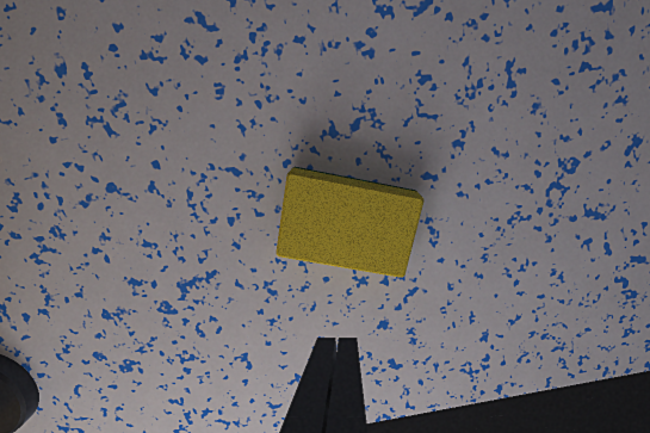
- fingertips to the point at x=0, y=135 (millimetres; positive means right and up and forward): [-278, +63, +197]
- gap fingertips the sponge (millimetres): 180
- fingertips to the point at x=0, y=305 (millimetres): 385
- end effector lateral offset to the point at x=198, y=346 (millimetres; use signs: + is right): -150
